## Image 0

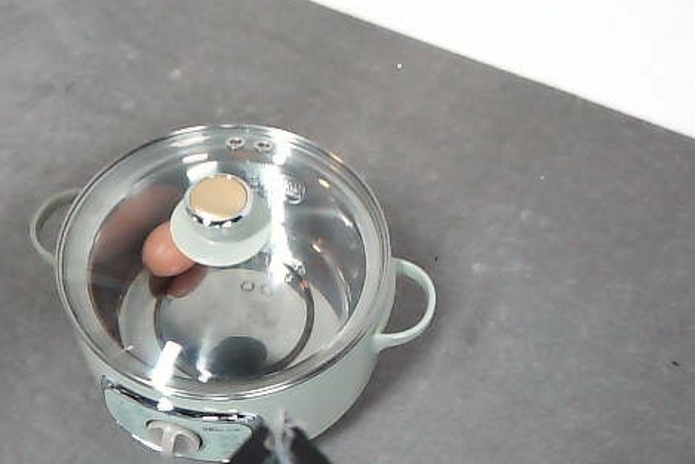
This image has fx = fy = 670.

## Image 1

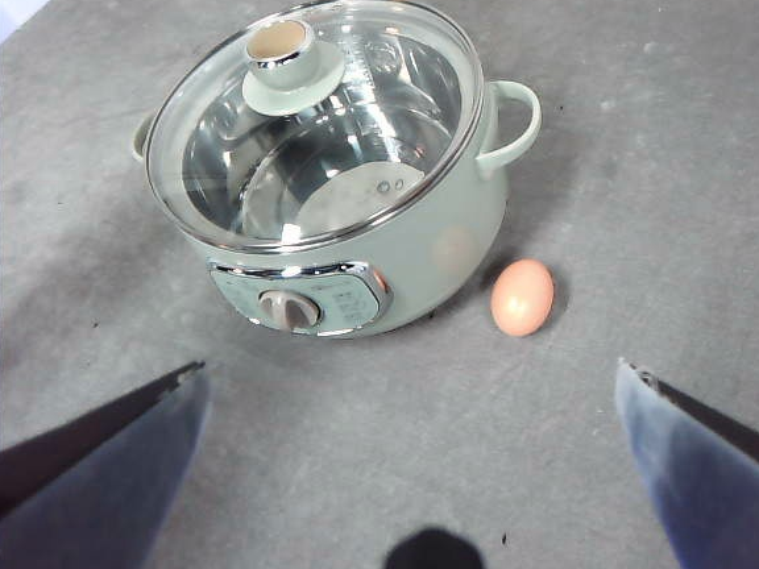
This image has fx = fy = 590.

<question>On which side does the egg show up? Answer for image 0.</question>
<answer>left</answer>
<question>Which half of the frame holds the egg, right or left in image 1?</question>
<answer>right</answer>
